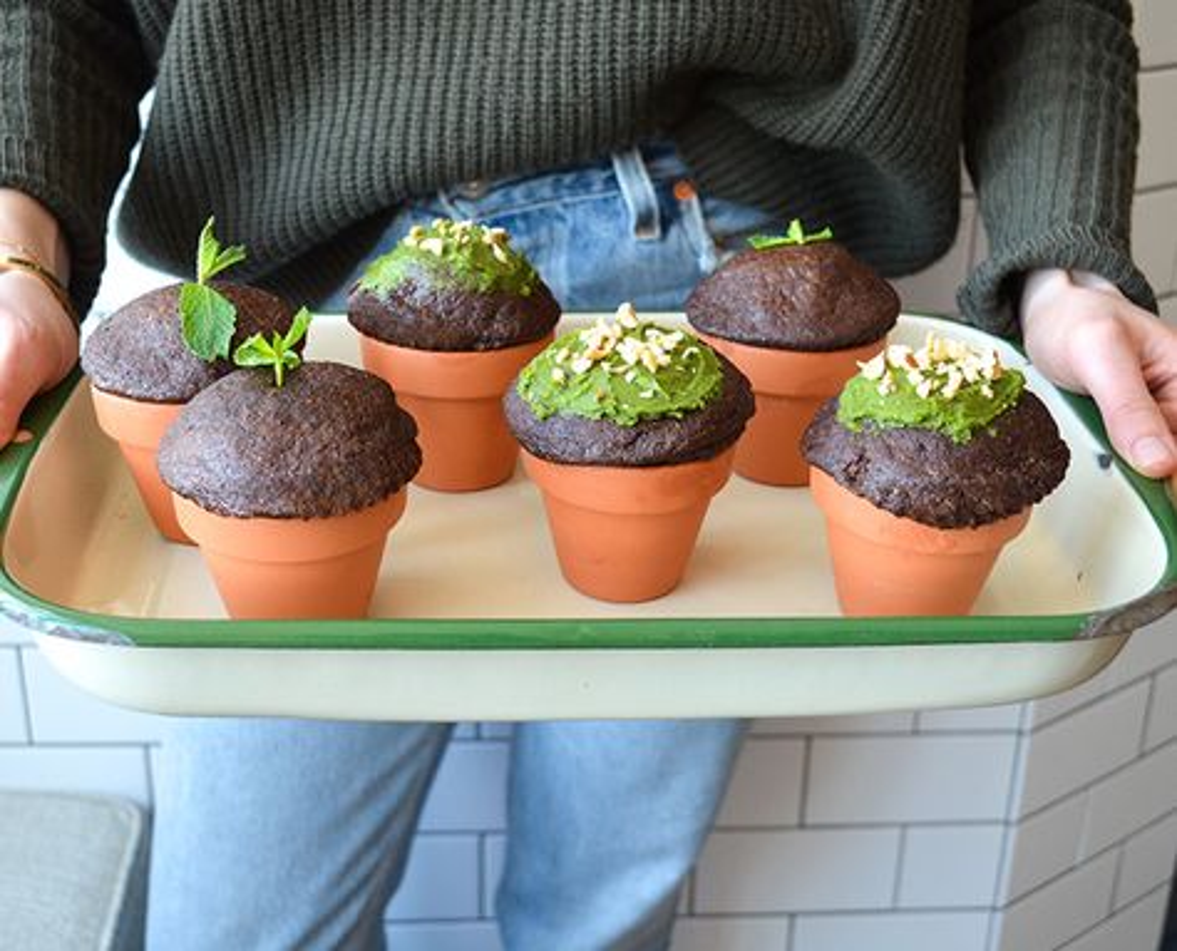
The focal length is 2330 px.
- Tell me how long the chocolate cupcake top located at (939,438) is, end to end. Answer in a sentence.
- Based on the photo, the length of the chocolate cupcake top located at (939,438) is estimated at 81 millimetres.
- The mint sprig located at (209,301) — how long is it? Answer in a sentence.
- Based on the photo, the length of the mint sprig located at (209,301) is estimated at 45 millimetres.
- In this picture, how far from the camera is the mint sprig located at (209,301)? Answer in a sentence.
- The mint sprig located at (209,301) appears at a camera distance of 747 millimetres.
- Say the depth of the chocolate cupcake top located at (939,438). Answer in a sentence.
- Measured from the camera, the chocolate cupcake top located at (939,438) is 723 millimetres away.
